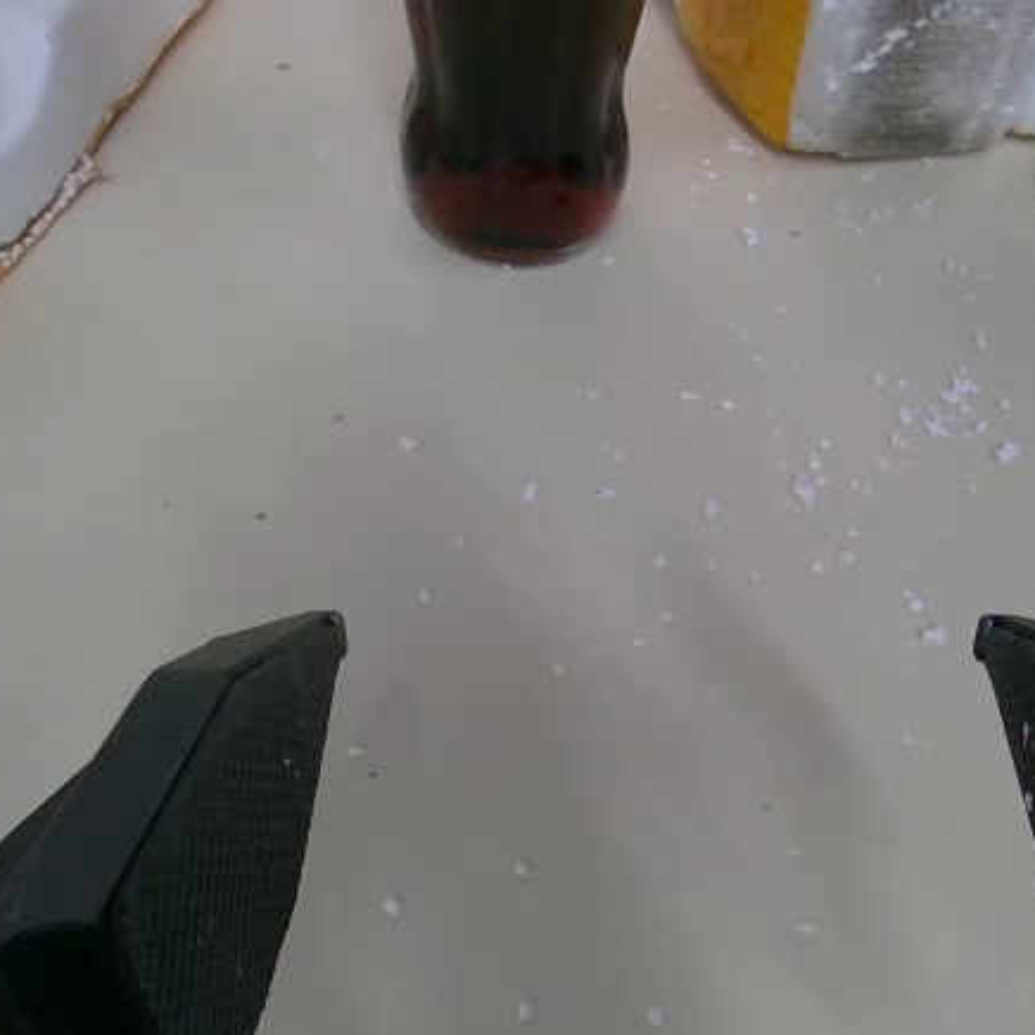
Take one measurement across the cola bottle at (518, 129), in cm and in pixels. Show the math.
Real size ≈ 5.2 cm
Opposite edges: (404, 125), (625, 133)
Size in the image = √((625 - 404)² + (133 - 125)²) = 221 px
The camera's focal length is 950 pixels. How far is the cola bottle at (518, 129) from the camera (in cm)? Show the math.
Depth = focal length × real size / size in the image = 950 × 5.2 / 221 = 22.4 cm
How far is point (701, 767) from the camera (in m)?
0.17
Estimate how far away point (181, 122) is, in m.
0.25
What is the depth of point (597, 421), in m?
0.20
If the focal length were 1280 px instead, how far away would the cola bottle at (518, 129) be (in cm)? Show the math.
Depth = focal length × real size / size in the image = 1280 × 5.2 / 221 = 30.1 cm
